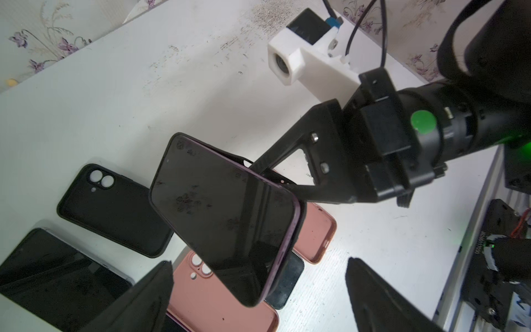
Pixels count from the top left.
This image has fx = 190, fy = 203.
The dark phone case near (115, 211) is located ten inches from the end effector's fingertips.
